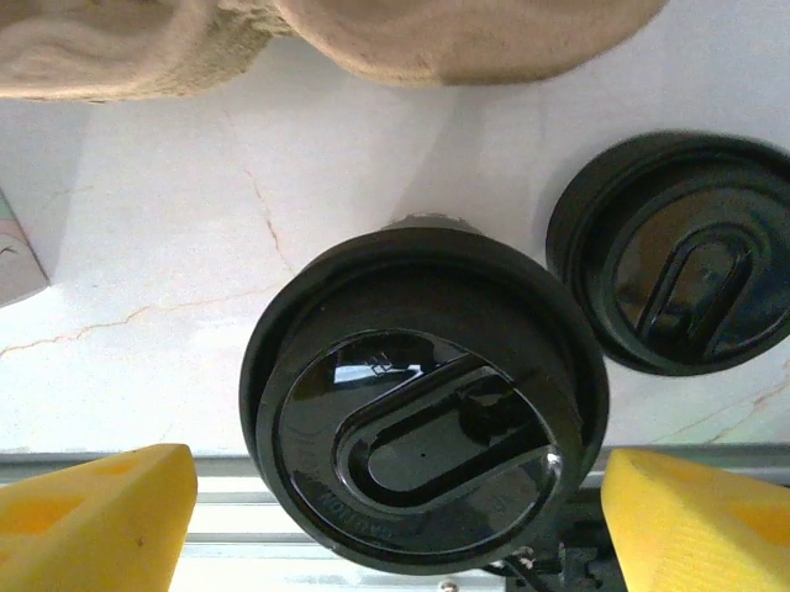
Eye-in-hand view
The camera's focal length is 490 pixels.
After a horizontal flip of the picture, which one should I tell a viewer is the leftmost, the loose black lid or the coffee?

the loose black lid

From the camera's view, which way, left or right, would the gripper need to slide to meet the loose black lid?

right

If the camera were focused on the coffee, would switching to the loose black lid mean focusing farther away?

yes

